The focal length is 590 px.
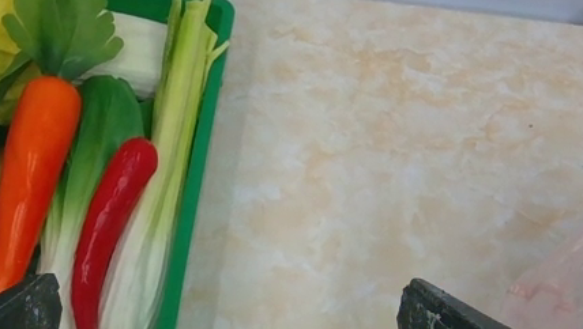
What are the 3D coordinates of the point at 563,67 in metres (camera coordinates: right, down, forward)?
(0.272, -0.097, 0.640)

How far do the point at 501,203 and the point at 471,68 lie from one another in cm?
15.5

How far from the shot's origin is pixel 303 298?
46.6 centimetres

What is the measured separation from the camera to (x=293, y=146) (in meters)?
0.545

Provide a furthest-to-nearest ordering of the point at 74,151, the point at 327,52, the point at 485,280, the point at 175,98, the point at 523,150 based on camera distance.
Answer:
the point at 327,52 → the point at 523,150 → the point at 485,280 → the point at 175,98 → the point at 74,151

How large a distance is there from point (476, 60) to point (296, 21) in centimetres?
18.7

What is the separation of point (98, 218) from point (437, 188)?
30.0 centimetres

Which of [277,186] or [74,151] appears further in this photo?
[277,186]

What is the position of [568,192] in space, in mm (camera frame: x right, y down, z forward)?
(246, 27, 557)

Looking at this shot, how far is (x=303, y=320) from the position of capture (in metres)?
0.457

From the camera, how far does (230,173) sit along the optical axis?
521 mm

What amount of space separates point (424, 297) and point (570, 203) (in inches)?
18.47

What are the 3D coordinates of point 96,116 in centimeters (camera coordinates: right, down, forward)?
(-15.0, -3.7, 44.0)

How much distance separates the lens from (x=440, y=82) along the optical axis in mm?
610

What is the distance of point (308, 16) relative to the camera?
0.638 meters

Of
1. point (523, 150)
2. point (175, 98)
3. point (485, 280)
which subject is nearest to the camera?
point (175, 98)

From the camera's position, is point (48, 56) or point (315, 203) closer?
point (48, 56)

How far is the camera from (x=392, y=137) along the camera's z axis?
22.23 inches

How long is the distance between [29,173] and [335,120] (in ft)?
0.941

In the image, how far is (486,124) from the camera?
588 millimetres

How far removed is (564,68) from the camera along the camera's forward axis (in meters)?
0.641

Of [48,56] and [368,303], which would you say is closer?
[48,56]

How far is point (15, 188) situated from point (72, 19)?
0.145 m
